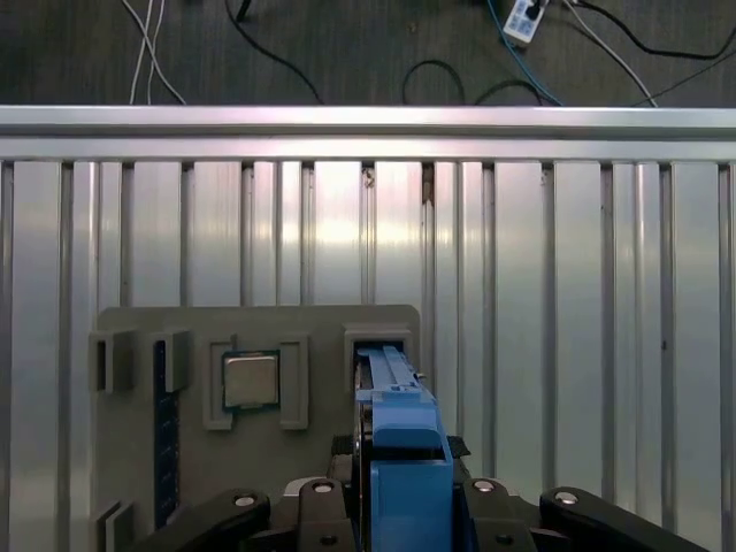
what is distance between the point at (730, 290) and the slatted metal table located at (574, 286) About 4.2 inches.
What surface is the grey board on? It is on a silver metal surface with long parallel grooves.
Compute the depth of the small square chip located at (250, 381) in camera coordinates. About 11.0 inches.
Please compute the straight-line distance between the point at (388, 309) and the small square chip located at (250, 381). About 3.8 inches.
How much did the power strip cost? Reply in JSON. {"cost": null, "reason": "can't tell from the photo"}
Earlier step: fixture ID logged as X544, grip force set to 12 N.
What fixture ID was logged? The logged fixture ID was X544.
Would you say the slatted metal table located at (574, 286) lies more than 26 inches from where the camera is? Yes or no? No.
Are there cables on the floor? Yes, there are several.
